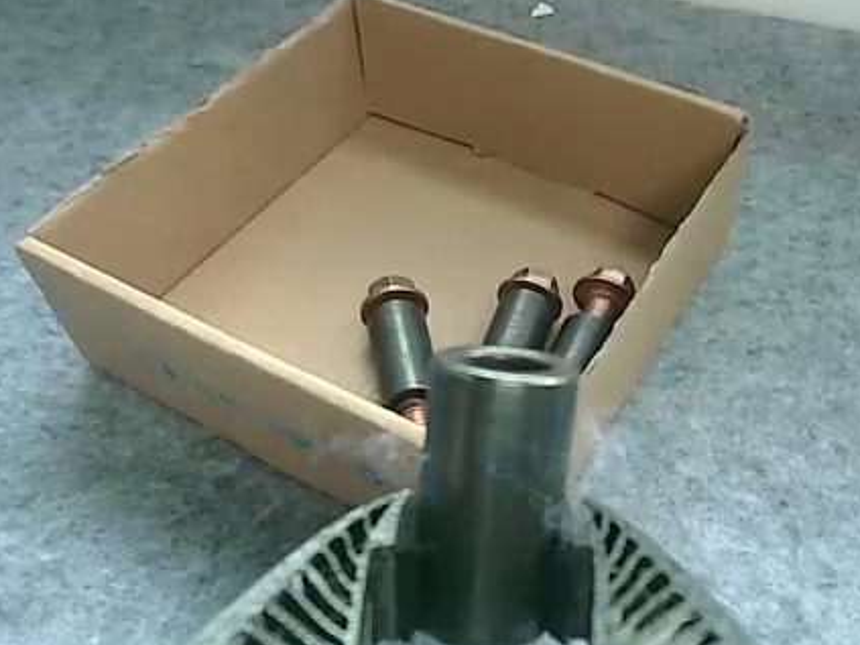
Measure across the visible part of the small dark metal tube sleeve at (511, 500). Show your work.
Physical size ≈ 1.8 cm
Edges: (419, 490), (564, 506)
Size in pixels = √((564 − 419)² + (506 − 490)²) = 146 px
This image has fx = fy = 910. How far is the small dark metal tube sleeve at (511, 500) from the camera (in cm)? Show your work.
Depth = focal length × physical size ÷ size in pixels = 910 × 1.8 ÷ 146 = 11.2 cm
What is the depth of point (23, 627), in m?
0.228
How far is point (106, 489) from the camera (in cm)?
25.4
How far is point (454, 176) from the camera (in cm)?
33.8
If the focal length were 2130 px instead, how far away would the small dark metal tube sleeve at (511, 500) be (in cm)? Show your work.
Depth = focal length × physical size ÷ size in pixels = 2130 × 1.8 ÷ 146 = 26.3 cm
